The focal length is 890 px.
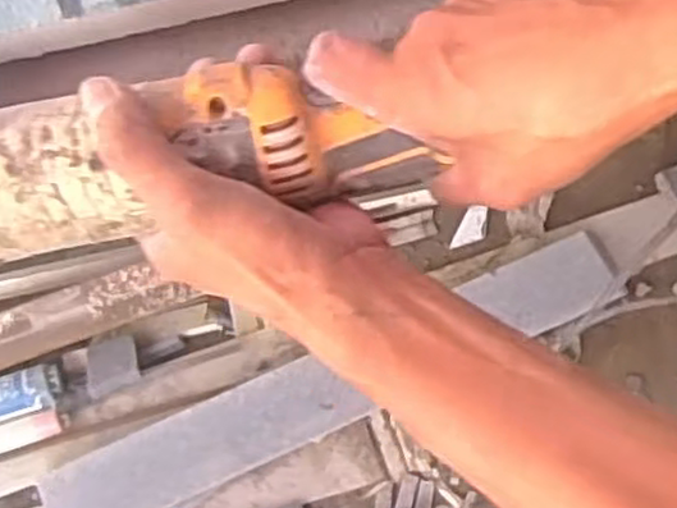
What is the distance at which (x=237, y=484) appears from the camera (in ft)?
3.64

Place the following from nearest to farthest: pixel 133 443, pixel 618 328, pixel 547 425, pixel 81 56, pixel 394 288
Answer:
1. pixel 547 425
2. pixel 394 288
3. pixel 81 56
4. pixel 133 443
5. pixel 618 328

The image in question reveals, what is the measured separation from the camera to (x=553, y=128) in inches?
13.15

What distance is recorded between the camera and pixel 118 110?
13.69 inches

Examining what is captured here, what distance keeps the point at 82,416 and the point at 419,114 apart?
2.889 ft

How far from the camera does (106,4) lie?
0.42 metres

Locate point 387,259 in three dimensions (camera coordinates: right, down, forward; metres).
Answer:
(0.020, 0.002, 0.370)

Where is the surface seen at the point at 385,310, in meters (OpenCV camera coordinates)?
(0.019, 0.022, 0.350)

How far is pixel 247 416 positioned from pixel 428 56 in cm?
82.1

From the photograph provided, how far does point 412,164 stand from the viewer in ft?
1.28

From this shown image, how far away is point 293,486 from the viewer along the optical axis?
1.11 meters

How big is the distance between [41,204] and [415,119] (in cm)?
15.8

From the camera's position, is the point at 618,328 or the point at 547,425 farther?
the point at 618,328

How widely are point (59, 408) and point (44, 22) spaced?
2.572 ft

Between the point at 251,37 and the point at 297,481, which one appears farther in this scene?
the point at 297,481

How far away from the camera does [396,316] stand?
1.144ft

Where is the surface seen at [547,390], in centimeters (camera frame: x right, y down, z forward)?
(7.8, 5.1, 33.1)

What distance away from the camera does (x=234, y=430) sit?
1101 millimetres

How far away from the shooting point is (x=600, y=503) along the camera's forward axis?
30.5 cm

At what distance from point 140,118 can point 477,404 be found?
0.17m

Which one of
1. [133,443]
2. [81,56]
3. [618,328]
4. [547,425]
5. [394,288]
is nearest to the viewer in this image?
[547,425]

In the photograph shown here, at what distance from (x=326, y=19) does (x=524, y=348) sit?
215 millimetres

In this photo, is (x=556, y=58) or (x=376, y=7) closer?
(x=556, y=58)
